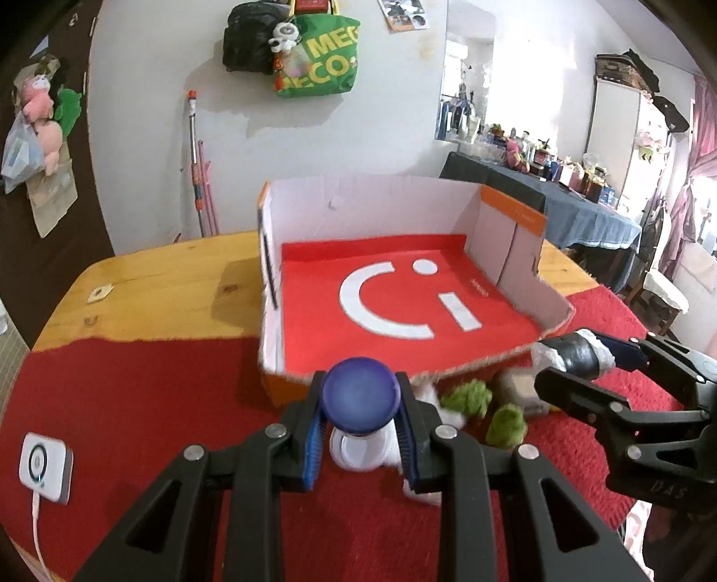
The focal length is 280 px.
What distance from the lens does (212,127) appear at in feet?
3.072

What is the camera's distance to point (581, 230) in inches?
34.03

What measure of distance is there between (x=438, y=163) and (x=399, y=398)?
4.804 feet

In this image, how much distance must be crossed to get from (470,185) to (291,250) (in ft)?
0.823

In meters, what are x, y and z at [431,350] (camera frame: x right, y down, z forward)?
(0.064, 0.051, 0.232)

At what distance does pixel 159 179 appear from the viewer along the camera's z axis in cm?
98.4

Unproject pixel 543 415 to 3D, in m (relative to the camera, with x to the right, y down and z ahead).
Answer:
(0.147, 0.096, 0.167)

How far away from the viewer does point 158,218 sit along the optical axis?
42.68 inches

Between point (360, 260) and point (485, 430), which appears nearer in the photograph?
point (485, 430)

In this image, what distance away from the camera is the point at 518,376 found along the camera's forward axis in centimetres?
19.2

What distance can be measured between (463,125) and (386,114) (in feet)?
1.416

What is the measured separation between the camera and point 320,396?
0.282 ft

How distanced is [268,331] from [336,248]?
177 millimetres

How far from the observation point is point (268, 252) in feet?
0.797

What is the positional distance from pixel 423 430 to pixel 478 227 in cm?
34.4

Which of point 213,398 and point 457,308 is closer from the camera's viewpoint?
point 213,398

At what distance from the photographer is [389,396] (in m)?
0.083

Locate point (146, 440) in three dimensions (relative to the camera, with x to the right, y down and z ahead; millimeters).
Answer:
(-165, 111, 143)

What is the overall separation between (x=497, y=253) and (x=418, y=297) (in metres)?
0.126

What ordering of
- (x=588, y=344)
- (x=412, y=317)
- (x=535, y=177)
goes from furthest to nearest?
1. (x=535, y=177)
2. (x=412, y=317)
3. (x=588, y=344)

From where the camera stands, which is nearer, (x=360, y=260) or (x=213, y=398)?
(x=213, y=398)

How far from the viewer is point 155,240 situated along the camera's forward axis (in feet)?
3.732

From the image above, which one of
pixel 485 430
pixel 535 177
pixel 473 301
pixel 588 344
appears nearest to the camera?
pixel 588 344
